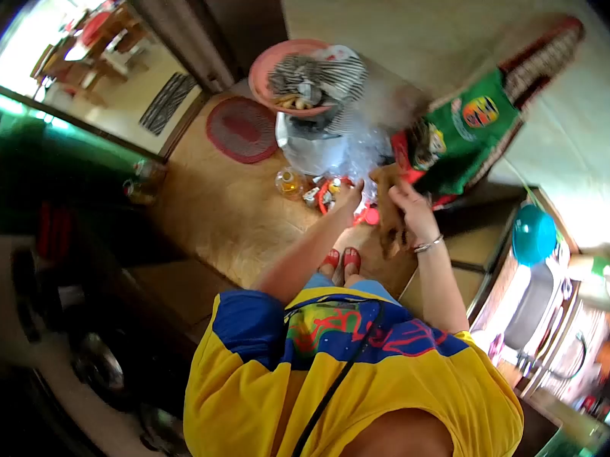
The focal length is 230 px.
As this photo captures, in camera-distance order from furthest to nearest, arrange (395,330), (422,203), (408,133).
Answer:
(408,133) > (422,203) > (395,330)

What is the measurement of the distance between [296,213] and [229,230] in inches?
17.92

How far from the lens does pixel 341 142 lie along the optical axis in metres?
0.912

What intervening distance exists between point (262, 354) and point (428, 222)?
1.085 feet

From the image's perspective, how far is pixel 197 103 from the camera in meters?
1.483

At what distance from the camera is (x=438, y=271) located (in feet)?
1.183

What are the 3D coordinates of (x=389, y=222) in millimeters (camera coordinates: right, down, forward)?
(156, -11, 415)

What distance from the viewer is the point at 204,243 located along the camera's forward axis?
57.83 inches

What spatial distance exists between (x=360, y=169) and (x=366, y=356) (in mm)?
933

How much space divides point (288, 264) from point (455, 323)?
0.336m

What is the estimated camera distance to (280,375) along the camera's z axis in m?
0.176

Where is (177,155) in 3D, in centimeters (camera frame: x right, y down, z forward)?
(-94.9, -54.2, 148.5)

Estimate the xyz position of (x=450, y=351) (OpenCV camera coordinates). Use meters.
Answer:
(0.197, 0.167, 0.241)

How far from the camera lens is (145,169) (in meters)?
1.329

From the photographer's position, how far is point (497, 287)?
21.72 inches

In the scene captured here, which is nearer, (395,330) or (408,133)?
(395,330)

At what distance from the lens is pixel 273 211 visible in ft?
4.953

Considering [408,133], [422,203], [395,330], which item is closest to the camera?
[395,330]

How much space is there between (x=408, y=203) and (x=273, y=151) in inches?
49.39

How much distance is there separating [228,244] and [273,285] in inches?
45.53

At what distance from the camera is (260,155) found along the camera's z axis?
1.477m

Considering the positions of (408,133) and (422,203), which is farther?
(408,133)
